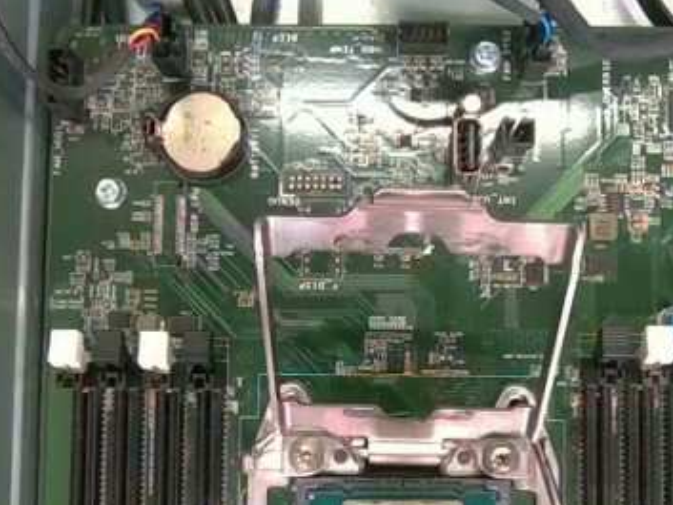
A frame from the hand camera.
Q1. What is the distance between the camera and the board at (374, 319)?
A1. 187mm

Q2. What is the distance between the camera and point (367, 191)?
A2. 192mm

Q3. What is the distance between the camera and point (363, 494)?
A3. 174mm

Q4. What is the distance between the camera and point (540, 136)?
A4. 192mm

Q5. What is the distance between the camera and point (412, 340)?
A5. 185mm

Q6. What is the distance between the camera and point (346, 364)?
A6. 185mm

